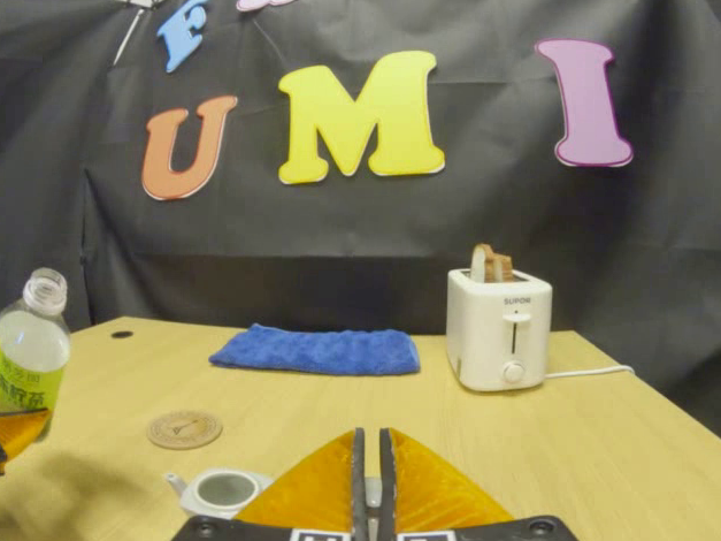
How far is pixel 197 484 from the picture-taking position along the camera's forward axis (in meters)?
0.188

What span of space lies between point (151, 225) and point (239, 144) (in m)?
0.354

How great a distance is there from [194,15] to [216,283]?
105.1 centimetres

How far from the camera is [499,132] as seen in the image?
61.3 centimetres

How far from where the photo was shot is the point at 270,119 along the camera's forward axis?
2.564ft

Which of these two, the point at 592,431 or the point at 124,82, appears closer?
the point at 592,431

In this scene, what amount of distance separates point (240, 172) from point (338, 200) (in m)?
0.266

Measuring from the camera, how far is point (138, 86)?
36.18 inches

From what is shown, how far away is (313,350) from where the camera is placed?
2.059ft

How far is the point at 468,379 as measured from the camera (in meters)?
0.470

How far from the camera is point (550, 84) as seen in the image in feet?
1.797

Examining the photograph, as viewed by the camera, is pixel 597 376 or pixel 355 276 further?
pixel 355 276

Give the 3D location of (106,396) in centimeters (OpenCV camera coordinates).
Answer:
(-38.5, 21.3, 42.1)

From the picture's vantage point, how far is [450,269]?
68.3 cm

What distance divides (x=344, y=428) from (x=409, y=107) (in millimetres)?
665

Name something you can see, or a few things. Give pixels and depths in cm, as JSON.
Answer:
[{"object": "blue towel", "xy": [316, 351], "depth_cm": 62.1}, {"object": "coaster", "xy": [184, 427], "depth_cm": 36.3}, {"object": "pale wooden table", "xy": [581, 457], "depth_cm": 27.1}, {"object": "toaster", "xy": [497, 327], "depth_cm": 44.3}]

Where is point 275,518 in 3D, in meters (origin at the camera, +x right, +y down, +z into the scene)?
(-0.024, 0.077, 0.077)

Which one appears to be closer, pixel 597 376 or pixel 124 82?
pixel 597 376
